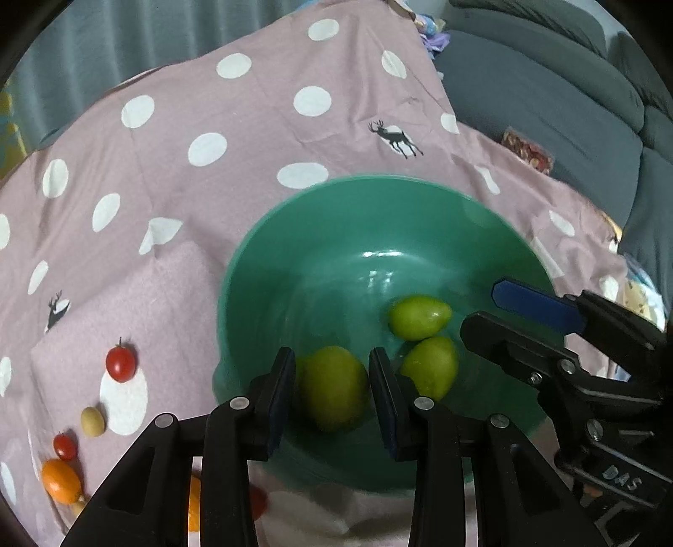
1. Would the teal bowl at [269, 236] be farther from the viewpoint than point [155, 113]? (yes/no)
no
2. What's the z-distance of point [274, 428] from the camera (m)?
It's roughly 0.072 metres from the lens.
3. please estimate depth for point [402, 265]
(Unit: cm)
Maybe 22.3 centimetres.
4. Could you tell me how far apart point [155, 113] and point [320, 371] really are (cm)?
Roughly 50.5 centimetres.
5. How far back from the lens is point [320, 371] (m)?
It's 0.115 metres away.
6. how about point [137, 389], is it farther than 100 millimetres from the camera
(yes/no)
yes
